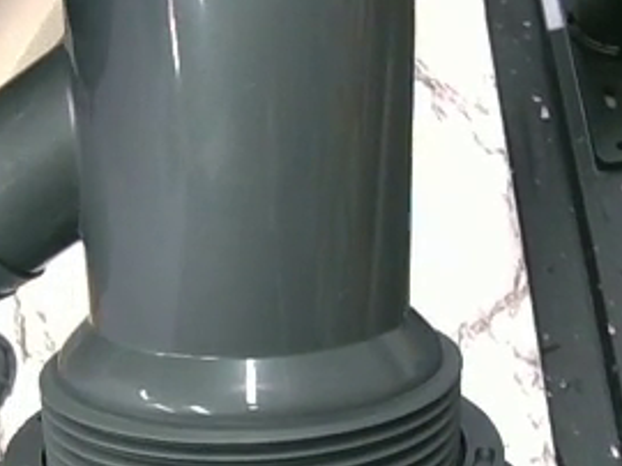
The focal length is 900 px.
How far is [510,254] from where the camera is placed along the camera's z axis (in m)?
0.504

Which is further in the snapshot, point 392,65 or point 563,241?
point 563,241

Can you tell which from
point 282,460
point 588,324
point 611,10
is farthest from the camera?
point 611,10

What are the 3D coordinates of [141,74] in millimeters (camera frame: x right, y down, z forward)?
(-18, -17, 100)

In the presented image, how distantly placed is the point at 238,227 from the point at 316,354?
1.8cm

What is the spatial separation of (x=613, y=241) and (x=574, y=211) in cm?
3.2

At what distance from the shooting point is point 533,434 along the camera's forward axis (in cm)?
44.4

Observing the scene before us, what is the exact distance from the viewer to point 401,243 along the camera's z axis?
113mm

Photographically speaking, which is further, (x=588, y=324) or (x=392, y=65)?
(x=588, y=324)

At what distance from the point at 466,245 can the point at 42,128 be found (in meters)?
0.422

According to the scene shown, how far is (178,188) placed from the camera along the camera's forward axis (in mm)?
101

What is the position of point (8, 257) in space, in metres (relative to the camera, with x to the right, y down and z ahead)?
(-0.037, 0.003, 0.109)

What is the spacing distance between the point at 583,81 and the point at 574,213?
8.4 cm

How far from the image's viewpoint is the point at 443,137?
0.558 m

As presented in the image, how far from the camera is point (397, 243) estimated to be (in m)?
0.111

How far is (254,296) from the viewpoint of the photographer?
102mm

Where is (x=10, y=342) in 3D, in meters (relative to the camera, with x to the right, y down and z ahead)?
(-0.188, 0.069, 0.558)

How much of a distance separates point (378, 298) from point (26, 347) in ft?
1.588

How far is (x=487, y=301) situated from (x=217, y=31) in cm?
41.2

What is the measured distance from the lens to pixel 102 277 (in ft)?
0.363

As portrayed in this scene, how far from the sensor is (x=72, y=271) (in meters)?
0.576

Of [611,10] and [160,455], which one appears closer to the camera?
[160,455]

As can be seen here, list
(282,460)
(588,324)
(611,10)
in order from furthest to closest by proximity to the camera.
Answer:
(611,10) → (588,324) → (282,460)
